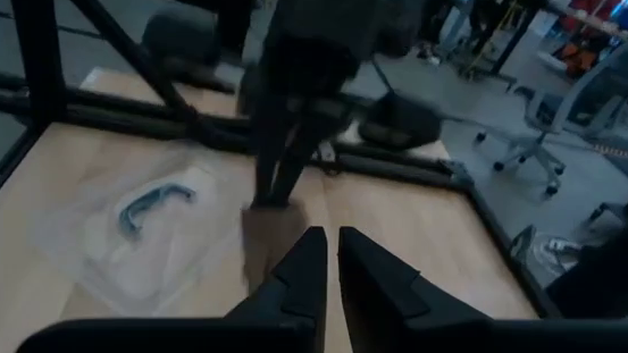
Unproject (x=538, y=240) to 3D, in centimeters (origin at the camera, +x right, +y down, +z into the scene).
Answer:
(127.6, 36.2, 213.2)

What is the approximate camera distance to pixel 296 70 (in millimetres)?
218

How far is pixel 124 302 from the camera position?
0.36 metres

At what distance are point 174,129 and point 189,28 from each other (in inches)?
15.25

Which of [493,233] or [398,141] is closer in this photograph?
[398,141]

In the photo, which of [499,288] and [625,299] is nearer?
[499,288]

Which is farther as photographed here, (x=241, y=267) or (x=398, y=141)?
(x=241, y=267)

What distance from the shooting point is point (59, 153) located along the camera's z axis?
477mm

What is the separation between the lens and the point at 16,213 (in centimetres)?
39.3

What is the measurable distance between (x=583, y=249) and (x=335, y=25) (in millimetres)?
2532

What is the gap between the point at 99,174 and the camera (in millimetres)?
471

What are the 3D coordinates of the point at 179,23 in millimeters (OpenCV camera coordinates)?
(-76, -87, 205)

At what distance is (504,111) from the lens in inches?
141.08

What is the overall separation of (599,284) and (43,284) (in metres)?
1.12

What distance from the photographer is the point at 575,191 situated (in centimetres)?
275.3

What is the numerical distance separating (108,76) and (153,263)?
40.4cm

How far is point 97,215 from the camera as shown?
42.4 centimetres

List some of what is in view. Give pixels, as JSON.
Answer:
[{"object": "roll", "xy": [269, 244]}]
